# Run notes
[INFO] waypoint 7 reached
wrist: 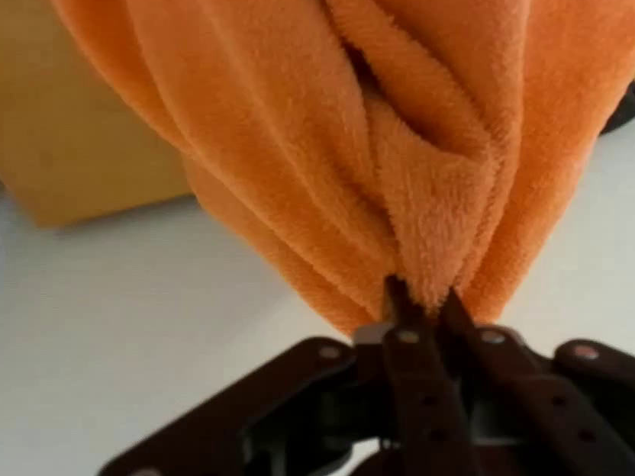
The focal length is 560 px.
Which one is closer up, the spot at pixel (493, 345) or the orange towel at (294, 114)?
the spot at pixel (493, 345)
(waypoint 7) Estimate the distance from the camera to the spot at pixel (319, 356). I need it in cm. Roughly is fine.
12 cm
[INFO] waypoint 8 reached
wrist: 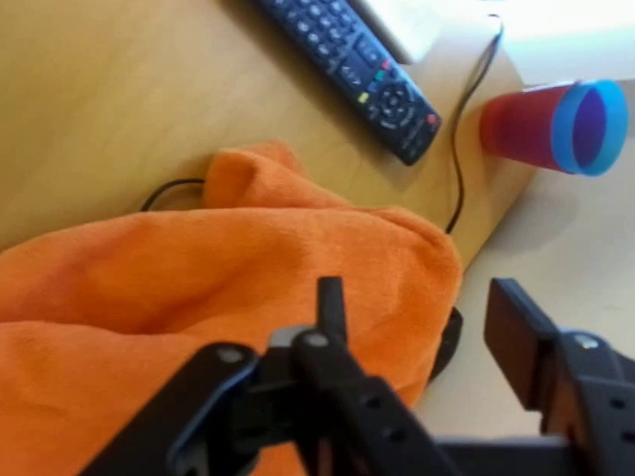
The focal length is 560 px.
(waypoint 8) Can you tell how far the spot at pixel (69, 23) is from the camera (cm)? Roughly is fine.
33 cm
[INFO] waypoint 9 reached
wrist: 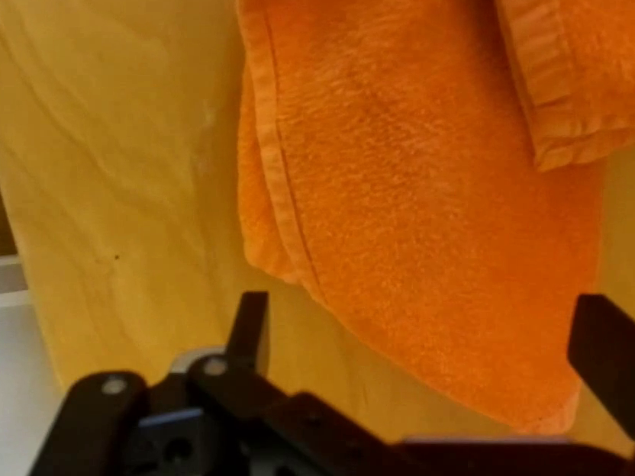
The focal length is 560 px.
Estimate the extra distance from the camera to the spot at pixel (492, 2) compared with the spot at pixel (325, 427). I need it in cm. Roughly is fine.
7 cm
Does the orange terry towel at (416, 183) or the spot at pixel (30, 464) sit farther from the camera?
the spot at pixel (30, 464)
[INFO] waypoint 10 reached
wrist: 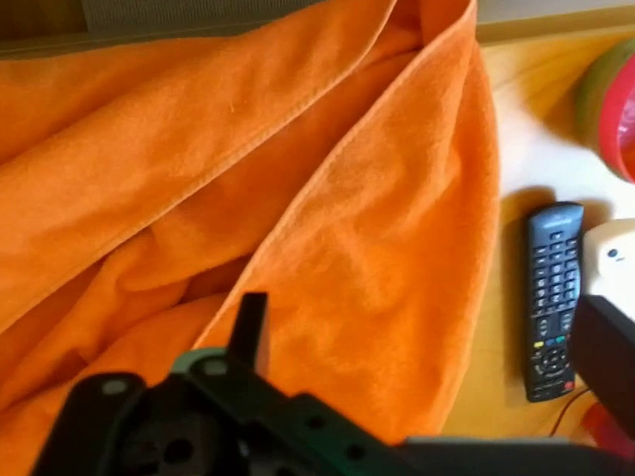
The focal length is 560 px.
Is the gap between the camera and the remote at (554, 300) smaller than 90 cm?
yes
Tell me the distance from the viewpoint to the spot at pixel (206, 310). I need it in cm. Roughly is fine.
39 cm
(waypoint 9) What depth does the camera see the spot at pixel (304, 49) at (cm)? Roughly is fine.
17 cm
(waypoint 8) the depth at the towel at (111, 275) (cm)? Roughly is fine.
32 cm
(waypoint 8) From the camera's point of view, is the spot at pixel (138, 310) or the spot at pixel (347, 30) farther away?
the spot at pixel (347, 30)
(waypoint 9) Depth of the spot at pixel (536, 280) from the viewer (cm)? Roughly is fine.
21 cm
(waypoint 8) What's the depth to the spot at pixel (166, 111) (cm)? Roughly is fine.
36 cm
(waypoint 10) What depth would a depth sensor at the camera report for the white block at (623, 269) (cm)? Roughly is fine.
48 cm
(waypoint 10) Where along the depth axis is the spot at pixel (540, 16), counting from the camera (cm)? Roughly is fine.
45 cm
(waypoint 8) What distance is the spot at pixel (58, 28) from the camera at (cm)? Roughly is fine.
32 cm
